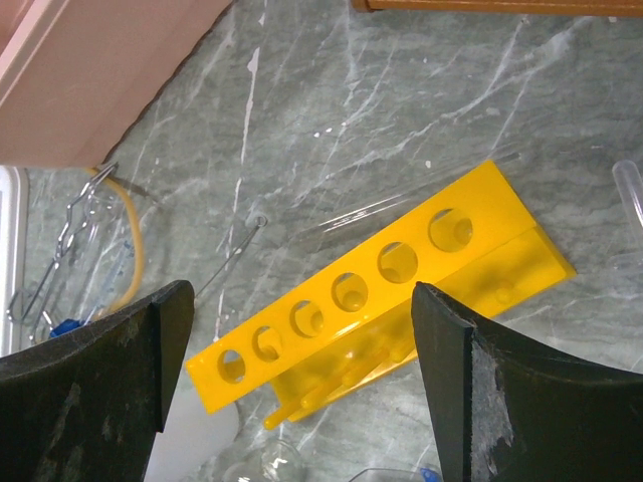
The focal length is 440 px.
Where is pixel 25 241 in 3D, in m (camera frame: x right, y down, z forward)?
(-0.354, 0.001, 0.515)

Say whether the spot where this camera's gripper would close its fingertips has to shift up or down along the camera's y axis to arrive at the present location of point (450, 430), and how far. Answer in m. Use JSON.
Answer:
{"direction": "down", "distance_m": 0.028}

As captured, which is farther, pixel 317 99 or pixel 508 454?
pixel 317 99

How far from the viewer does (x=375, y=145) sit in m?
0.330

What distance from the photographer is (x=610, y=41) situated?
0.871ft

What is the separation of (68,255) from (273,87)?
30.3 cm

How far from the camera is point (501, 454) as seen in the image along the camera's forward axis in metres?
0.076

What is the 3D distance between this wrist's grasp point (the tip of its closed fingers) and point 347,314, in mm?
97

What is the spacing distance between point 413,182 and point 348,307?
0.389ft

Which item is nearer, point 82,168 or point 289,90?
point 289,90

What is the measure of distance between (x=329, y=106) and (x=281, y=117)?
0.043m

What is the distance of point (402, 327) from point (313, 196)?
12.4cm

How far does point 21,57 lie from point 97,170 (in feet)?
0.601

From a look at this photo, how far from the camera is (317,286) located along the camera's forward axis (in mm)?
249

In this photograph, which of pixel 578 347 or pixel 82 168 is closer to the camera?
pixel 578 347

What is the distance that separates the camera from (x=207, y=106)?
1.305 feet

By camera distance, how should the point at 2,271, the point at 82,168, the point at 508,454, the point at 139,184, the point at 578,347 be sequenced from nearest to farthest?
the point at 508,454
the point at 578,347
the point at 139,184
the point at 82,168
the point at 2,271

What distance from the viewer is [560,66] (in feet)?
0.908

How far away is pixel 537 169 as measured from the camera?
0.283 metres

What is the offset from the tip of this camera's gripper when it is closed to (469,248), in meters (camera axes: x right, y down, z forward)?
(0.079, -0.014, 0.064)

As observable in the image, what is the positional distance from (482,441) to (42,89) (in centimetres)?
37.0

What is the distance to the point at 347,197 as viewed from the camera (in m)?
0.339

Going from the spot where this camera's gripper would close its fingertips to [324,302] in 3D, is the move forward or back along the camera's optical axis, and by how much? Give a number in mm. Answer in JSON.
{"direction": "forward", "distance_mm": 98}

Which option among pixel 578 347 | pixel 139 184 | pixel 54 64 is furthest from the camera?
pixel 139 184

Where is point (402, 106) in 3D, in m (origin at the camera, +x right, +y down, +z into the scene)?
(0.059, -0.099, 0.321)

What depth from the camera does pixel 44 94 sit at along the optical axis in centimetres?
32.7

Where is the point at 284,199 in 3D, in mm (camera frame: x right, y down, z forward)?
(-31, -35, 363)
